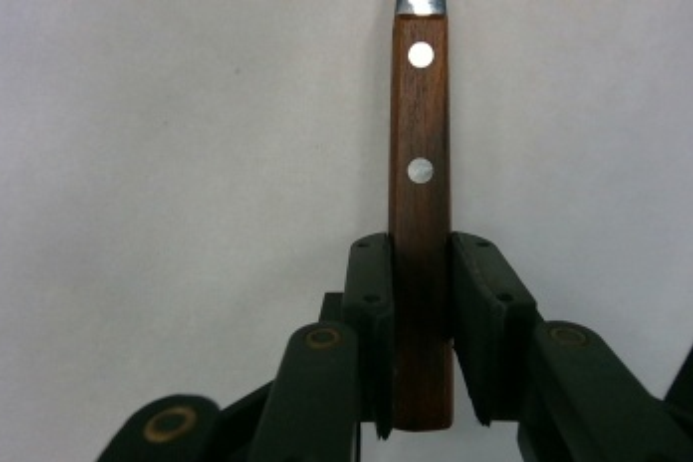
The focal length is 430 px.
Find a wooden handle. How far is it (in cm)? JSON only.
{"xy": [421, 216], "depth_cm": 8.9}
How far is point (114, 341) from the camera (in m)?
0.109
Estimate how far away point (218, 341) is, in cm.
11.1
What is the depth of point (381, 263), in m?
0.085
